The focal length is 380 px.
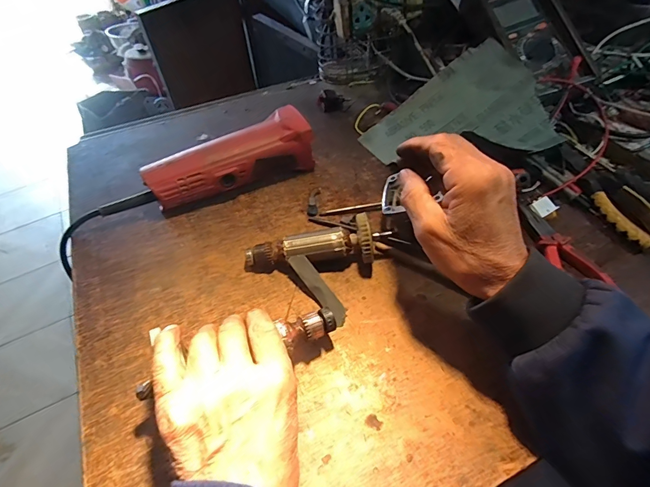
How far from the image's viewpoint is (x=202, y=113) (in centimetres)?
60.2

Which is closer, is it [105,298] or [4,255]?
[105,298]

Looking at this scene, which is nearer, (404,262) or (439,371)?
(439,371)

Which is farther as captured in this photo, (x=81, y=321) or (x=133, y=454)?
(x=81, y=321)

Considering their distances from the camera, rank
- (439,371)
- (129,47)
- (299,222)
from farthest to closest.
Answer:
(129,47) → (299,222) → (439,371)

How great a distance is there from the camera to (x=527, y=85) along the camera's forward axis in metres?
0.506

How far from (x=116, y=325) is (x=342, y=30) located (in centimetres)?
50.1

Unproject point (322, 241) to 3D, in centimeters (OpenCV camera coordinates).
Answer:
(-0.2, -0.2, 37.0)

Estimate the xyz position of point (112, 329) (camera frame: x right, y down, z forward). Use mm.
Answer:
(-198, 80, 350)

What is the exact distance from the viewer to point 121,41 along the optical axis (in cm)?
231.3

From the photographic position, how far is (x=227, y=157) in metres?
0.434

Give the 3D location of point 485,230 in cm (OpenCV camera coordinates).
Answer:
(11.0, -0.9, 25.9)

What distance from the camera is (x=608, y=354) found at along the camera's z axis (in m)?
0.237

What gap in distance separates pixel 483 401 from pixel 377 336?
0.099 meters

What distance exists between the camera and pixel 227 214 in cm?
44.8

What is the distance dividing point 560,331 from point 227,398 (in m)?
0.217

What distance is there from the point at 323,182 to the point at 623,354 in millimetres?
342

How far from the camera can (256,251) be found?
0.380 m

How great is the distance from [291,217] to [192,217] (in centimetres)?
11.7

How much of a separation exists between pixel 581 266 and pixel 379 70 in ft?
1.477

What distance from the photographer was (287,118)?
1.498 ft

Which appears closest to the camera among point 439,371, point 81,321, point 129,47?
point 439,371

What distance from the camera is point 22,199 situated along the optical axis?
173.2cm
